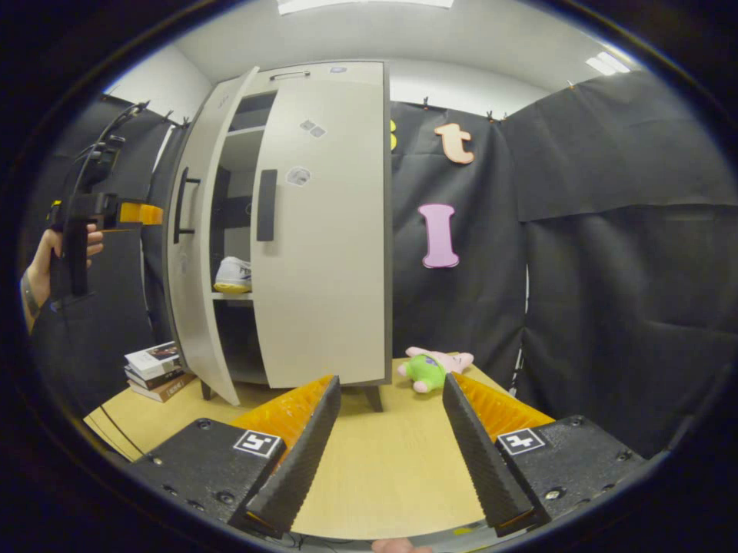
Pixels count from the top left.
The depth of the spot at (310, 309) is 45.0cm.
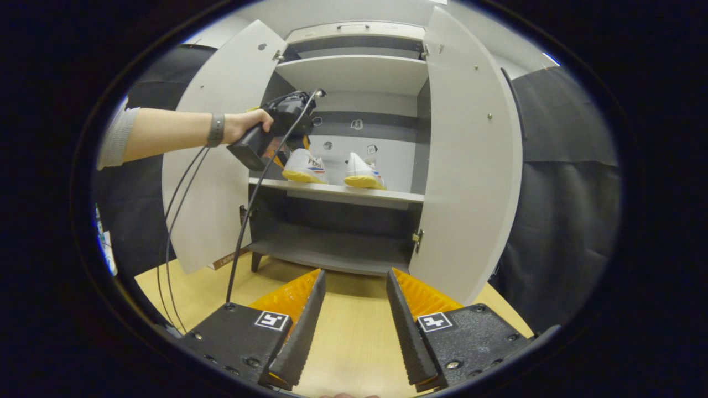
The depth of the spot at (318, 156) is 66.6cm.
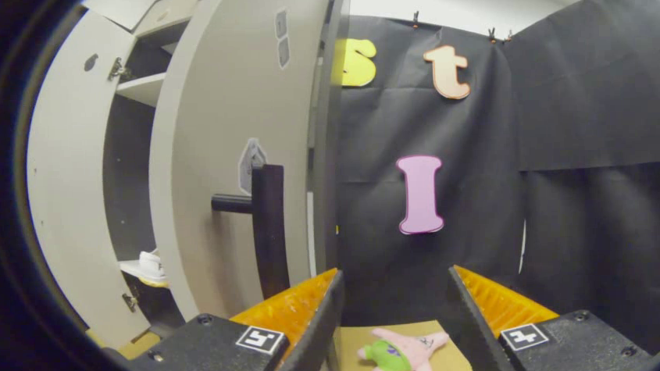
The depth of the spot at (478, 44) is 79.1cm.
